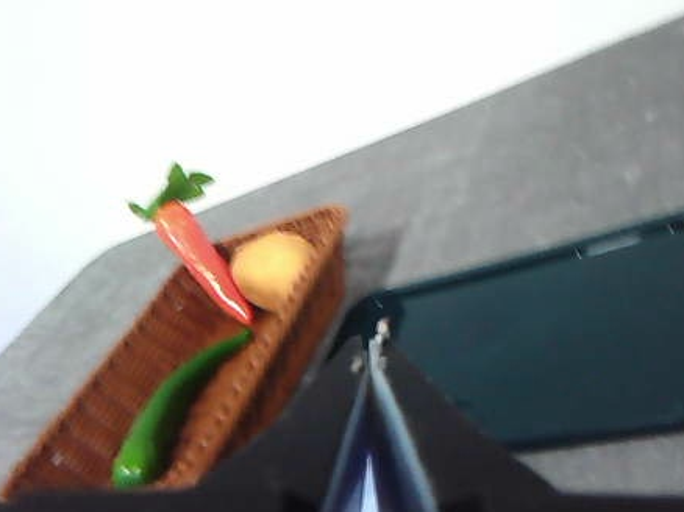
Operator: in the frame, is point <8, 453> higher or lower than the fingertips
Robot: lower
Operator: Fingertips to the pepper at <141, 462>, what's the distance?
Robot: about 40.0 cm
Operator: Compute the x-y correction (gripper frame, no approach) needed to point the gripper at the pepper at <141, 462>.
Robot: left by 15.2 cm, down by 24.8 cm
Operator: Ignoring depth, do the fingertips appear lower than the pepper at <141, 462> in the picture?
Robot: no
